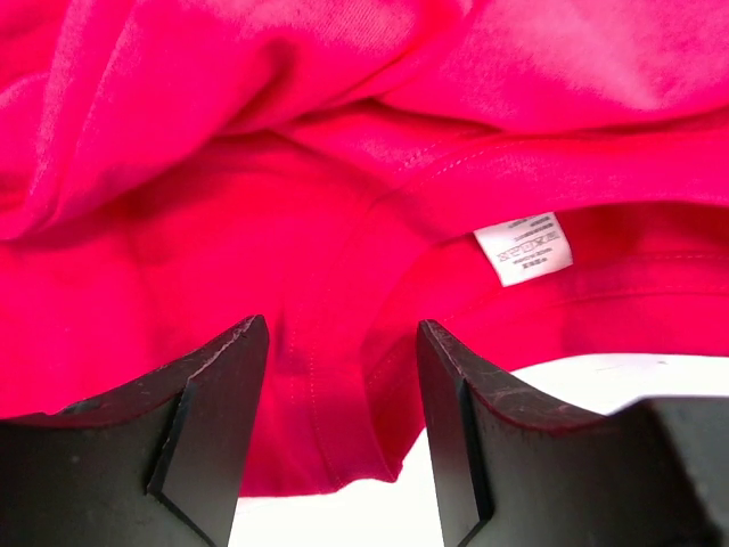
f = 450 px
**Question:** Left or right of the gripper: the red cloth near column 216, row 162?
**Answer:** left

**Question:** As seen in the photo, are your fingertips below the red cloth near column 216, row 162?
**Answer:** yes

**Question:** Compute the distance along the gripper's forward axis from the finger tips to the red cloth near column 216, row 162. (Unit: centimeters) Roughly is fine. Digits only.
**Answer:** 4

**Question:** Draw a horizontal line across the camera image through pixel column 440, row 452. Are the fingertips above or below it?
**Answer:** above

